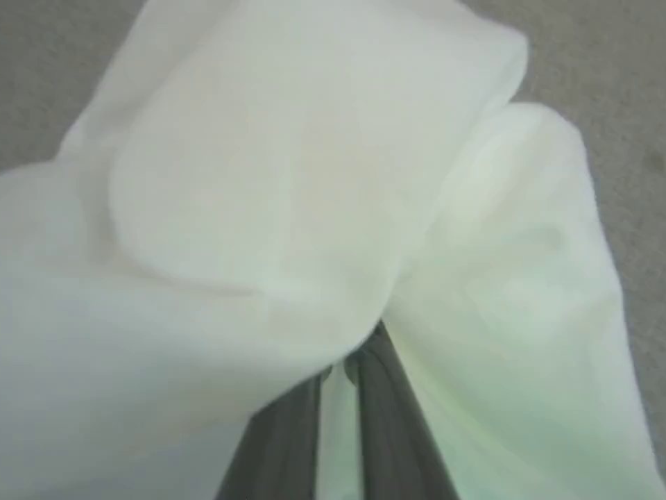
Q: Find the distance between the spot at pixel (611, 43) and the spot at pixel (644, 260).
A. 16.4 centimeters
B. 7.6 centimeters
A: B.
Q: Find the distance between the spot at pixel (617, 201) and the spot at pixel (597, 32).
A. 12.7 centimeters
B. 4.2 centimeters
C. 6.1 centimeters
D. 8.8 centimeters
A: C.
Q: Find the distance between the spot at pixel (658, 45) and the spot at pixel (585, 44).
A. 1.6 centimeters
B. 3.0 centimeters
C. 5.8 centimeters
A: B.
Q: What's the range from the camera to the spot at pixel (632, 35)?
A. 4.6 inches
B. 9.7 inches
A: A.
